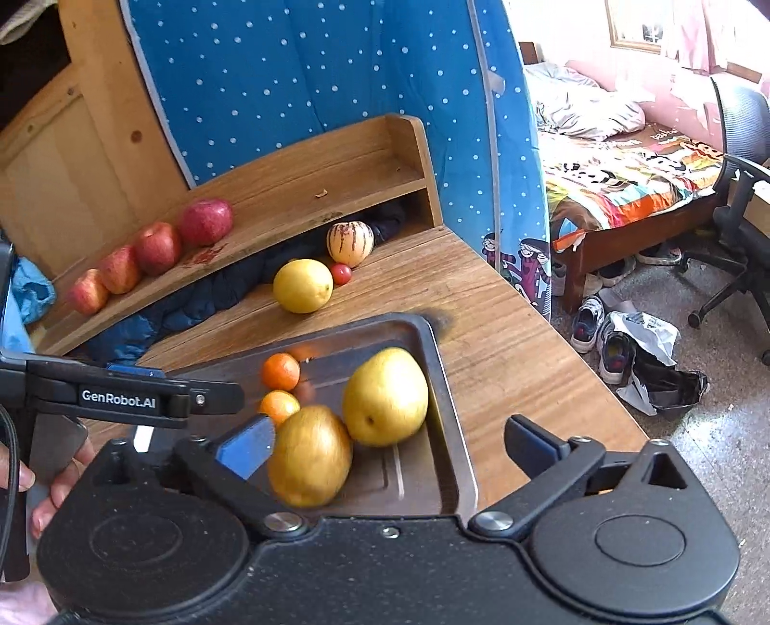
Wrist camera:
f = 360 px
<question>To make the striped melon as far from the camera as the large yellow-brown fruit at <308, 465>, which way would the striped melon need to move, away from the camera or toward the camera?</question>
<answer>toward the camera</answer>
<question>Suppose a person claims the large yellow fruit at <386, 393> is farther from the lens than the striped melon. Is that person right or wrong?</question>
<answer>wrong</answer>
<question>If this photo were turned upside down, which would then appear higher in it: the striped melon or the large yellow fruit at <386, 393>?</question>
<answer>the large yellow fruit</answer>
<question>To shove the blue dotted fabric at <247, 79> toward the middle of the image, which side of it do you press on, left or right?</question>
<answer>left</answer>
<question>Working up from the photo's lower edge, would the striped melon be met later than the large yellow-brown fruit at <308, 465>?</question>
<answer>yes</answer>
